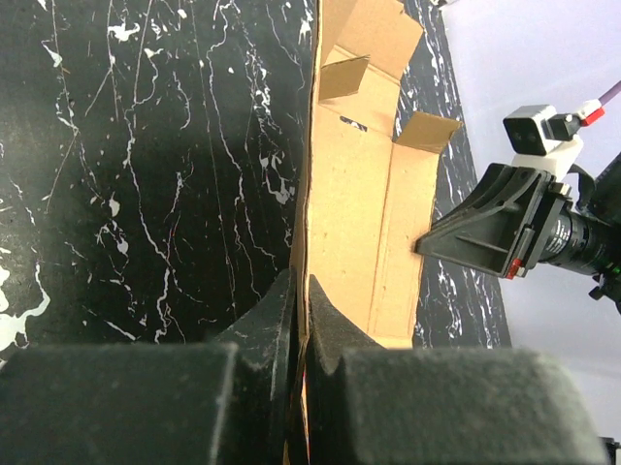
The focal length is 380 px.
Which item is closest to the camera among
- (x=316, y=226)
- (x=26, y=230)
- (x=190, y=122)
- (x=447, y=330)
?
(x=26, y=230)

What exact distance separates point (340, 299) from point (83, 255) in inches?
6.83

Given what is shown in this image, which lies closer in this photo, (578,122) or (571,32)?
(578,122)

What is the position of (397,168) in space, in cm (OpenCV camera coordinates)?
(8.2, -5.8, 33.1)

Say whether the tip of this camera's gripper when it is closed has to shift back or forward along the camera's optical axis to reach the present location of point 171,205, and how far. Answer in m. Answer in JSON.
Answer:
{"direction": "forward", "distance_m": 0.082}

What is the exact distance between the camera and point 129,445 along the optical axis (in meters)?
0.028

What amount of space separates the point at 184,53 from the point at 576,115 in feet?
1.082

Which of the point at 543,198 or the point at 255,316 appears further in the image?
the point at 543,198

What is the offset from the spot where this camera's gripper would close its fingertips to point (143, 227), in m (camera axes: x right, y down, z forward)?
(-0.089, -0.023, 0.066)

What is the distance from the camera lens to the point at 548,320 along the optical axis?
26.86 inches

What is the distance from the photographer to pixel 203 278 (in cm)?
23.8

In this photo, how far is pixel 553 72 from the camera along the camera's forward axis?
0.665 metres

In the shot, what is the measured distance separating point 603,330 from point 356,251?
0.591 metres

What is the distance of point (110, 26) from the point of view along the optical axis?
8.76 inches

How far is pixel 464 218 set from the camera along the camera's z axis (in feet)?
1.100

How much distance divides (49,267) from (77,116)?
8.1 centimetres

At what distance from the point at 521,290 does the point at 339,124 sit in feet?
1.917

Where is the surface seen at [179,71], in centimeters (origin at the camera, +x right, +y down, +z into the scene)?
(-8.3, -11.0, 25.4)

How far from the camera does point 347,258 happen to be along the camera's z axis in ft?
0.974

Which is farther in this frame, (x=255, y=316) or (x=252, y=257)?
(x=252, y=257)

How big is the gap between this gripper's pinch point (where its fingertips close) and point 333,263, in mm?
140

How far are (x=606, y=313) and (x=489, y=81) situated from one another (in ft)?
1.531

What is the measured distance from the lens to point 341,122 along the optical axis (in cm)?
30.4

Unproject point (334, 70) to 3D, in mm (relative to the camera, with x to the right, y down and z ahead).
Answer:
(22, -119, 273)

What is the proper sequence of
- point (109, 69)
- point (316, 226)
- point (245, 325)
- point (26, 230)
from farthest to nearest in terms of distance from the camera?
point (316, 226) → point (109, 69) → point (26, 230) → point (245, 325)

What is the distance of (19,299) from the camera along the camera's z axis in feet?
0.548

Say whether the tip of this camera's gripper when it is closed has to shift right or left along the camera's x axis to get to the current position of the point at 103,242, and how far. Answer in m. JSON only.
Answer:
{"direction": "left", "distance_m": 0.103}
